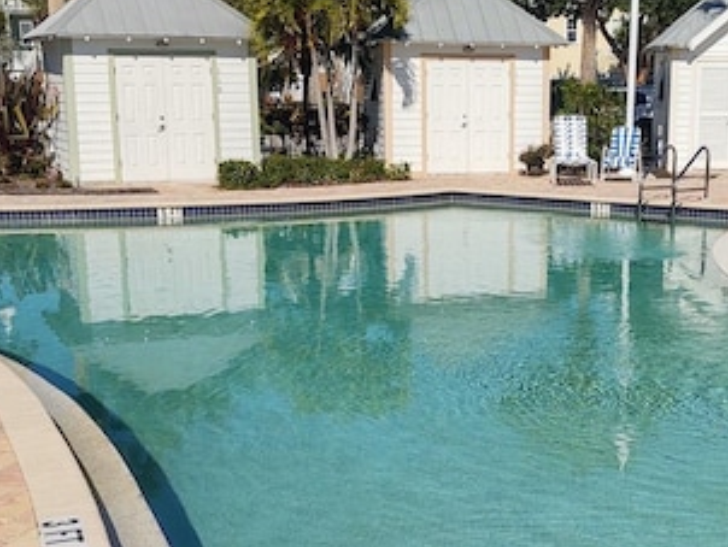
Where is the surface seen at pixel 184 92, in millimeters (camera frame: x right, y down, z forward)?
(-3208, -3258, 20989)

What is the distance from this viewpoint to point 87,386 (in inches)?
338

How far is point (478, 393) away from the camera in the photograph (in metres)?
8.05

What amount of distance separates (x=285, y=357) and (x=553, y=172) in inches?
505

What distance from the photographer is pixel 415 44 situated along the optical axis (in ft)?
71.8

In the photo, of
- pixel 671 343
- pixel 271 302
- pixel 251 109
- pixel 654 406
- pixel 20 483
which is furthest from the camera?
pixel 251 109

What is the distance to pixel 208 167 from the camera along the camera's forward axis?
21.4m

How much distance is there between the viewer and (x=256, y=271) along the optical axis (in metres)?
13.5

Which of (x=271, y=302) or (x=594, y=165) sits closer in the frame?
(x=271, y=302)

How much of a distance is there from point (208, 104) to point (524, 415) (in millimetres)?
14736

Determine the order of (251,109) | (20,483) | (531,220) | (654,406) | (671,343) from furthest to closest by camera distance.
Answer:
1. (251,109)
2. (531,220)
3. (671,343)
4. (654,406)
5. (20,483)

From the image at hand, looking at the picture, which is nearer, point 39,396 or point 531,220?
point 39,396

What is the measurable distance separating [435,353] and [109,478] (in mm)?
3739

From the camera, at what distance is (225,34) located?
20760 millimetres

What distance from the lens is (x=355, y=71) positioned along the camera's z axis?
20933mm

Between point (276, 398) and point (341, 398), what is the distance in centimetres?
46

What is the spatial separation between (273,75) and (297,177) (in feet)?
15.2

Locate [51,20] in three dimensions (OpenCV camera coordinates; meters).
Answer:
(-5.47, -4.46, 20.84)

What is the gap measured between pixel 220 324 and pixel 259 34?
10.9m

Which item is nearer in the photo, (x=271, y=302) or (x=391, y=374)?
(x=391, y=374)

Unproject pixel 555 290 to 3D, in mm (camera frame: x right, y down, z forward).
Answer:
(2051, 179, 11915)

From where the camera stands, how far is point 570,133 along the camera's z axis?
67.5 feet

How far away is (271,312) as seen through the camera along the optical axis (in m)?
11.2
